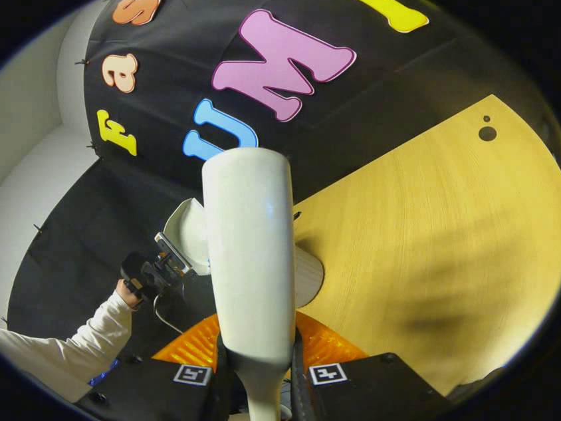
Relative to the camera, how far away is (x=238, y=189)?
0.080m

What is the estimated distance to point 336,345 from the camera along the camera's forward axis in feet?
0.273

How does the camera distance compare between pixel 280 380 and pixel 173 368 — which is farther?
pixel 280 380

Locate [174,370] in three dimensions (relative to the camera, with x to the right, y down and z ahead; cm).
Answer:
(-3.8, 6.9, 5.1)

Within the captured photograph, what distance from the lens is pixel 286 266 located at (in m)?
0.085

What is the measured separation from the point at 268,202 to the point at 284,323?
6.1 centimetres

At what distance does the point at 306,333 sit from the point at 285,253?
5.7 centimetres

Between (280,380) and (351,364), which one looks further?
(280,380)

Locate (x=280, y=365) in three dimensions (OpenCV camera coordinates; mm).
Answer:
(3, 88, 82)

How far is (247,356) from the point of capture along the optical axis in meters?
0.080

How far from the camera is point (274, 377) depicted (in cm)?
8.1

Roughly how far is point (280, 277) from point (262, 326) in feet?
0.091

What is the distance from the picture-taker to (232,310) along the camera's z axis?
8.1 centimetres

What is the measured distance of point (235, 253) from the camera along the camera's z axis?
0.263ft

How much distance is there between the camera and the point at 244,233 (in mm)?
80

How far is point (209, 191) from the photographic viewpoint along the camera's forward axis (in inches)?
3.29

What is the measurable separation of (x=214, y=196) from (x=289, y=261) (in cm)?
4.3

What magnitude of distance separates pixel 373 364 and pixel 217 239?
0.089m

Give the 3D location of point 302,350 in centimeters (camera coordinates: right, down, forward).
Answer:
(1.3, 7.5, 8.1)
